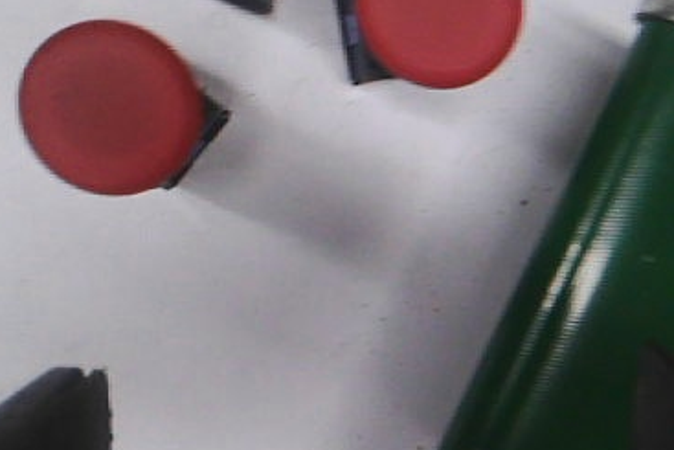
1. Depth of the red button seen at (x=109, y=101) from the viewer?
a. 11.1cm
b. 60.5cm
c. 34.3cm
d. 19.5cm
d
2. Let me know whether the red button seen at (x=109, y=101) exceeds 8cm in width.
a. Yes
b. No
b
